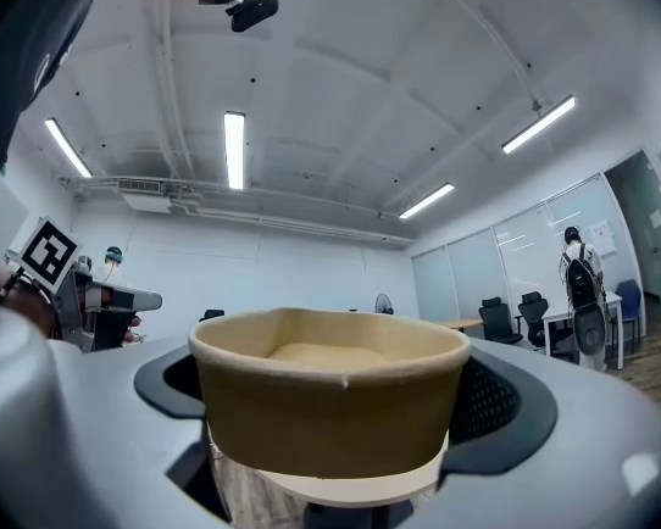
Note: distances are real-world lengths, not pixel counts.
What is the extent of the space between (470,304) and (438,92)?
4.036 meters

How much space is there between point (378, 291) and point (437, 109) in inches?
156.98

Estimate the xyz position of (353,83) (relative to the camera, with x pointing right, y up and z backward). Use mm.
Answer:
(312, 2476, -1855)

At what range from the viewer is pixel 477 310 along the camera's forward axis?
324.7 centimetres

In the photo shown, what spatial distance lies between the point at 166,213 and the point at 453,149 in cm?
582.5

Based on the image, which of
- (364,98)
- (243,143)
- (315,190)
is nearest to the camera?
(243,143)

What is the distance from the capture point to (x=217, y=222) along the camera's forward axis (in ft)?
11.360

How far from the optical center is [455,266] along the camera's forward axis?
12.519 feet

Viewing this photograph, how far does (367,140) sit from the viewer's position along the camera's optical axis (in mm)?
2637

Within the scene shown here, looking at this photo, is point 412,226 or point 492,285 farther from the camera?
point 412,226

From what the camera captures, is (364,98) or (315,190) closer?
(364,98)

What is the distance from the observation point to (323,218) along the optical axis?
453.1 cm

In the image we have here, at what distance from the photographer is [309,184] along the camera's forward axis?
3986mm

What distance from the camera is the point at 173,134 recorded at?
209.0 centimetres

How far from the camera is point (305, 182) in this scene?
388.9 centimetres

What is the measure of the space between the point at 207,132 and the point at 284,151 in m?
1.390

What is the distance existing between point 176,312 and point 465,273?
587.9cm

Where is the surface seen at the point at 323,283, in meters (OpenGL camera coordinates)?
(-0.147, -0.417, -4.031)

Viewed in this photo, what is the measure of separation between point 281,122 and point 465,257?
452.7cm

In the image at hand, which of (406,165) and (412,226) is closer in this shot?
(406,165)

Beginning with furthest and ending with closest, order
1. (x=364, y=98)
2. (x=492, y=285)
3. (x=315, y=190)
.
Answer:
1. (x=315, y=190)
2. (x=492, y=285)
3. (x=364, y=98)

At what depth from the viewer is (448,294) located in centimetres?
395.7

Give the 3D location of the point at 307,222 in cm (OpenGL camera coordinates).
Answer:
(-45.1, 83.6, -358.6)
